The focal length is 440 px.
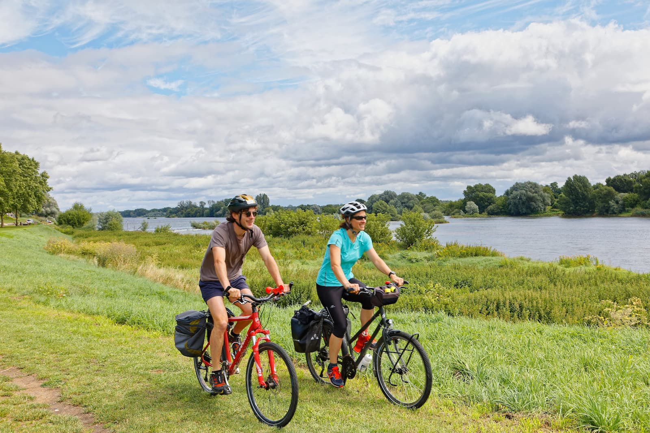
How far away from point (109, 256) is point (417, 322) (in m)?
20.1

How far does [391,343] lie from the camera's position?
4605 millimetres

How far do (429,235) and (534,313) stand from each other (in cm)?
2951

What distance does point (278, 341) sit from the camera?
23.4 feet

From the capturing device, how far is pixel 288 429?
3.98 meters

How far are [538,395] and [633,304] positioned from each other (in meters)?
9.91

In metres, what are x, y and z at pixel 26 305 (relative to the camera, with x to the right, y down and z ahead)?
(-7.00, 2.09, 10.32)

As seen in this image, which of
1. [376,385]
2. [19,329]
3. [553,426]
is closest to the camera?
[553,426]

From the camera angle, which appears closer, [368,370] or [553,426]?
[553,426]

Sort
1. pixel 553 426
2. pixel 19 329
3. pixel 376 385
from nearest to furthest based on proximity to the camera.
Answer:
pixel 553 426
pixel 376 385
pixel 19 329

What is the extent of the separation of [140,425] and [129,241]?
150 ft

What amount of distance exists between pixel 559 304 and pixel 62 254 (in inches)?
1138

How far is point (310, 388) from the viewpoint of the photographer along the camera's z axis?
16.7 ft

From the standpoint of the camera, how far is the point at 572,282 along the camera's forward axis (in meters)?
18.1

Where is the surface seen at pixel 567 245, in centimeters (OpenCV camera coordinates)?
(2560, 305, 4647)

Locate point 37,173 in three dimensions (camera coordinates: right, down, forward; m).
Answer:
(-43.07, -6.44, 65.81)

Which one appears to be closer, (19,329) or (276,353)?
(276,353)

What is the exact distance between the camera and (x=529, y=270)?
2206 centimetres

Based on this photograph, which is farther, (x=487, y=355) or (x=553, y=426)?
(x=487, y=355)

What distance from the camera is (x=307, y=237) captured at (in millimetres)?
44500

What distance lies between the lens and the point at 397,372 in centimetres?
466

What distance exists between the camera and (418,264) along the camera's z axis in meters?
30.2

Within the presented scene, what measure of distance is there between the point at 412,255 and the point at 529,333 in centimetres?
2731
